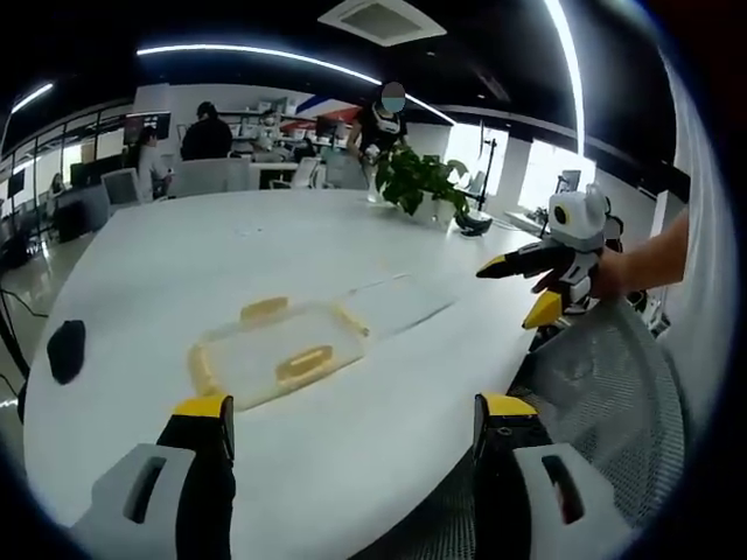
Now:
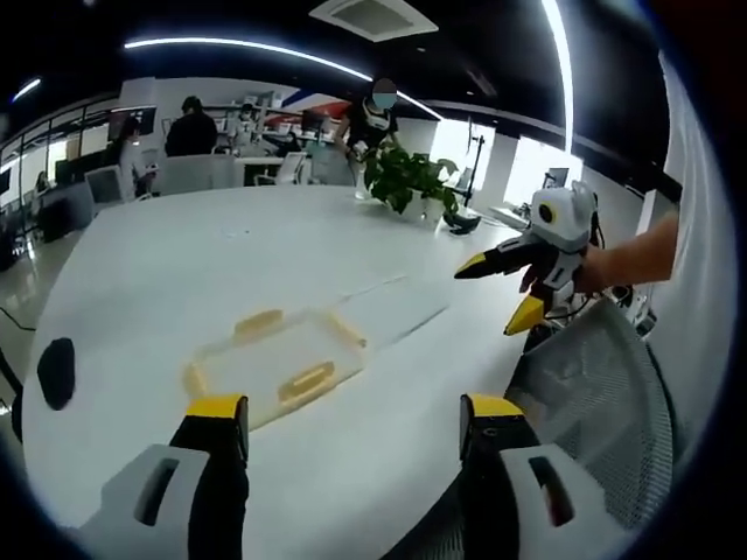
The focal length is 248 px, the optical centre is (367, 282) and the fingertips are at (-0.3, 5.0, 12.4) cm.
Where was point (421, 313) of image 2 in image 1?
[427, 307]
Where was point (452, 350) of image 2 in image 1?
[459, 343]
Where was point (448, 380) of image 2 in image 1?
[458, 373]
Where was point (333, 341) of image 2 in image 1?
[336, 329]
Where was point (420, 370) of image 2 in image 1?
[425, 360]
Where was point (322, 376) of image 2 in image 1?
[320, 359]
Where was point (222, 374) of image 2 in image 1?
[225, 356]
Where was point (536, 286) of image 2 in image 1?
[552, 283]
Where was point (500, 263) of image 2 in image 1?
[519, 264]
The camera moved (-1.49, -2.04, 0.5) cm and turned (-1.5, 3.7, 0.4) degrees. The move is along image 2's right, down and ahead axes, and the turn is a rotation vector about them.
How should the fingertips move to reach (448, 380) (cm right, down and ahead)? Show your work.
Same point in image 1: (458, 373)
Lens distortion: too large to triangulate
Depth by eye ≈ 26.1 cm
Right of the camera ≈ 9.4 cm
Down from the camera ≈ 11.5 cm
From the fingertips = (right, down, depth) - fingertips = (9.4, 11.5, 26.1) - (-0.3, 5.0, 12.4) = (9.7, 6.5, 13.7) cm
Between the fingers? no
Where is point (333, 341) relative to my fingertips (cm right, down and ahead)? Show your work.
Same point in image 1: (336, 329)
Lens distortion: small
With the camera's turn undone = (336, 329) rotated by (1.5, -3.7, -0.4) degrees = (320, 323)
Parallax in y = 323 - 341 = -18 px
Pixels from centre = 323 - 282 = 41 px
Depth = (focal length * move down - pixels from centre * move ahead) / parallax = (248 * (-2.04) - 41 * 0.5) / (-18) = (-505.92 - 20.5) / (-18) = -526.42 / (-18) = 29.2 cm
Right of the camera ≈ -4.2 cm
Down from the camera ≈ 7.1 cm
From the fingertips = (right, down, depth) - fingertips = (-4.2, 7.1, 29.2) - (-0.3, 5.0, 12.4) = (-3.9, 2.1, 16.8) cm
Between the fingers? no
